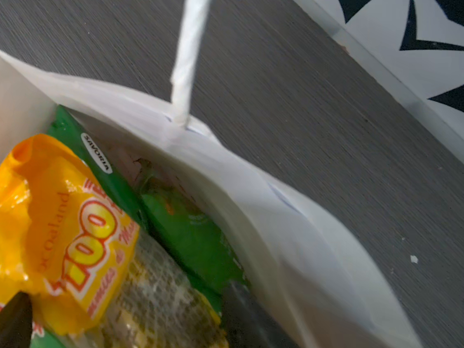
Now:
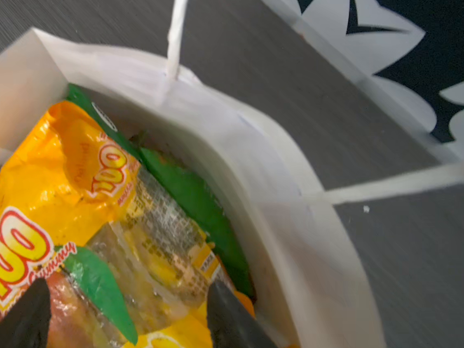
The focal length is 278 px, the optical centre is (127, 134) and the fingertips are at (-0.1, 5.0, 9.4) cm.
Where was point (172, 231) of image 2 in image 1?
[181, 326]
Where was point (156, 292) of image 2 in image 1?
out of view
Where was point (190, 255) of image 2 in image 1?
out of view
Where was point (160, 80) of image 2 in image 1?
[164, 124]
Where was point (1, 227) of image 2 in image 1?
out of view
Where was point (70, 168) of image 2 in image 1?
[33, 236]
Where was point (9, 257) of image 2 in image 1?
out of view
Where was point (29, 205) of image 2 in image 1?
out of view
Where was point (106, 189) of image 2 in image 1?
[73, 281]
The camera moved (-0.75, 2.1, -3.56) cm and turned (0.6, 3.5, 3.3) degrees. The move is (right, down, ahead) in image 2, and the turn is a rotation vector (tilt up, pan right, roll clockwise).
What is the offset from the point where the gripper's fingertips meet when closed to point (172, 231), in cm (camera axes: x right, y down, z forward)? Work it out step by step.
In image 1: (181, 326)
Lens distortion: small
Corrected for the turn = (181, 326) rotated by (-0.6, -3.5, -3.3) degrees = (175, 325)
Disparity in y = 325 - 231 = 94 px
Pixels from centre = 325 - 134 = 191 px
Depth = (focal length · move down - pixels from centre · move ahead) / disparity = (278 · 2.1 - 191 · (-3.56)) / 94 = (583.8 - (-679.96)) / 94 = 1263.76 / 94 = 13.4 cm
Right of the camera ≈ 2.1 cm
Down from the camera ≈ 4.4 cm
From the fingertips = (right, down, depth) - fingertips = (2.1, 4.4, 13.4) - (-0.1, 5.0, 9.4) = (2.2, -0.6, 4.0) cm
Is that point where the fingertips would close? no
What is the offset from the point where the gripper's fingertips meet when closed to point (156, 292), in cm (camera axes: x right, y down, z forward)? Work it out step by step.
In image 1: out of view, so can't triangulate
Depth by eye ≈ 13.1 cm
Right of the camera ≈ 1.4 cm
Down from the camera ≈ 7.0 cm
From the fingertips = (right, down, depth) - fingertips = (1.4, 7.0, 13.1) - (-0.1, 5.0, 9.4) = (1.5, 2.0, 3.7) cm
Is that point where the fingertips would close? no
